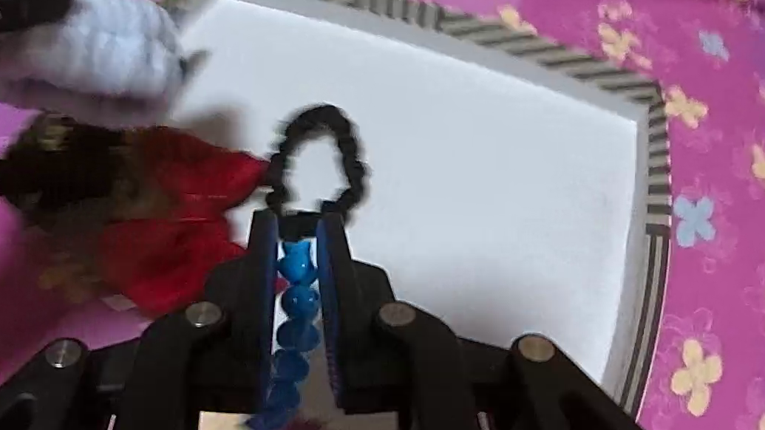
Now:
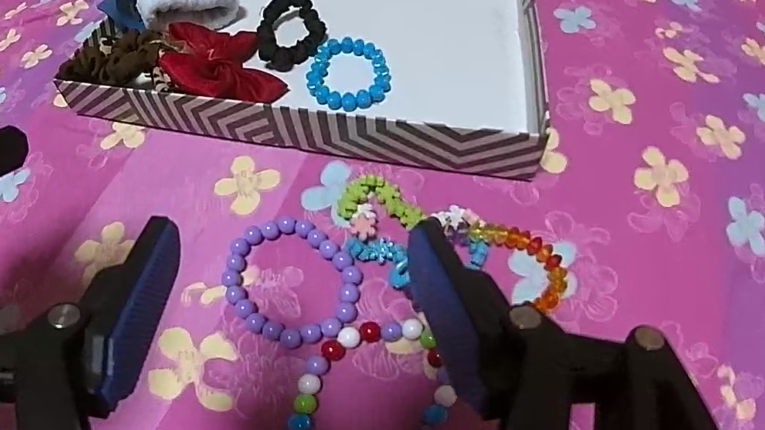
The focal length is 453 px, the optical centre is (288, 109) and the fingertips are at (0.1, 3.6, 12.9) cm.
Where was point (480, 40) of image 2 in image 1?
[574, 250]
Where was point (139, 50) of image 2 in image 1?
[91, 152]
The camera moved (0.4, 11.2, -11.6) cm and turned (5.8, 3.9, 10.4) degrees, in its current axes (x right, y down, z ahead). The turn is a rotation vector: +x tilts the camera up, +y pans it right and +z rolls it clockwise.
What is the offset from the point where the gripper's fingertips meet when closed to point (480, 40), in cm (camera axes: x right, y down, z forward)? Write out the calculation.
Same point in image 1: (574, 250)
Lens distortion: too large to triangulate
Depth by eye ≈ 30.3 cm
Right of the camera ≈ 13.8 cm
Down from the camera ≈ -5.0 cm
Offset = (right, down, depth) − fingertips = (13.8, -5.0, 30.3) − (0.1, 3.6, 12.9) = (13.7, -8.6, 17.4) cm
If I closed now, would that point be between the fingertips? no
